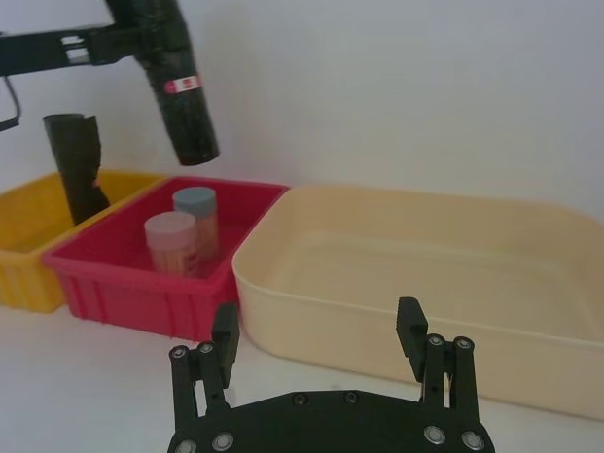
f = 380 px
(1) Of pixel 474,199 and pixel 575,406, which is a longer way from the camera?
Solution: pixel 474,199
(2) Which is the far one, pixel 363,417 or pixel 508,253?
Solution: pixel 508,253
(3) Could you estimate how far pixel 465,149 is from the camera?
Solution: 456 millimeters
(4) Could you work out the distance between pixel 363,417 and pixel 508,253?
Solution: 428 millimeters
(5) Pixel 511,38 is less than 600 millimeters from camera, true? (yes/no)
Solution: yes
(6) How far would I have to move to get from pixel 511,38 to pixel 77,156 in a straight line?
Solution: 504 millimeters
(7) What distance is there between pixel 474,199 and pixel 465,149?
Solution: 62 millimeters
